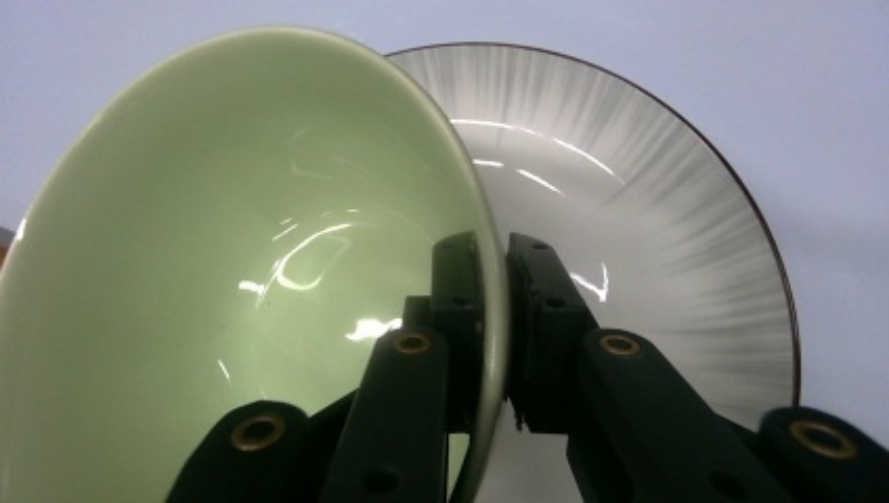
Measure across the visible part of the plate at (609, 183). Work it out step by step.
True size ≈ 13.9 cm
Opposite edges: (436, 47), (797, 353)
Size in the image = √((797 - 436)² + (353 - 47)²) = 473 px
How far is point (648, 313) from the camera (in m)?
0.140
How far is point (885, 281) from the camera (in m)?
0.143
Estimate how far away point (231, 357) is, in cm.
17.0
